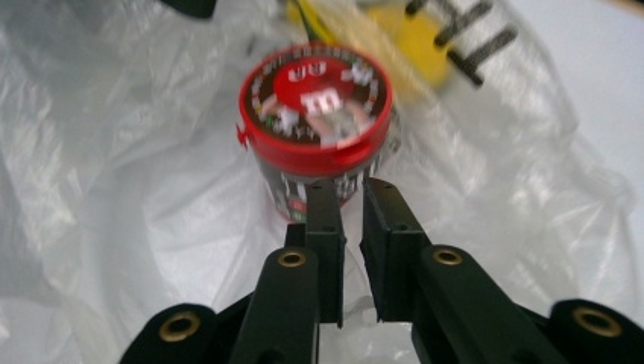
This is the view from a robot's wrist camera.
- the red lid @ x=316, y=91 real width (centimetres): 6.0
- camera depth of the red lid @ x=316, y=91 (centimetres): 13.3
